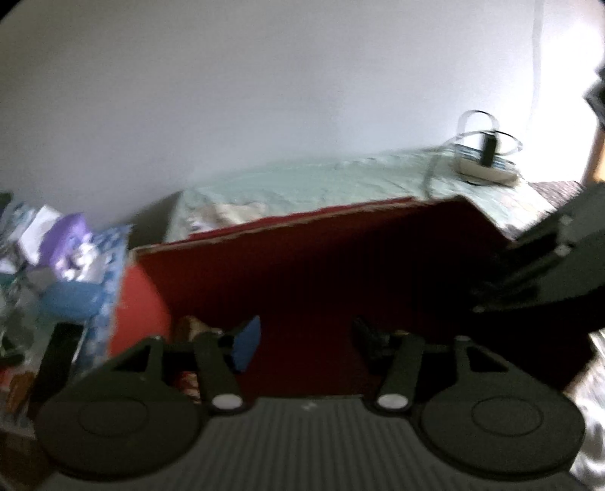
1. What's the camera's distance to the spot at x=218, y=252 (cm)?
20.0 centimetres.
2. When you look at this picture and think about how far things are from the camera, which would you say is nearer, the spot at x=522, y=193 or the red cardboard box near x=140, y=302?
The red cardboard box near x=140, y=302.
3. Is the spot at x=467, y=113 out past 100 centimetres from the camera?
No.
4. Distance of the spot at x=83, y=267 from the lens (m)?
0.345 metres.
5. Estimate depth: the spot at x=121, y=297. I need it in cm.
15.0 centimetres.
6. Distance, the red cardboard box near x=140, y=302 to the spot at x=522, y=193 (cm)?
67.1 centimetres.
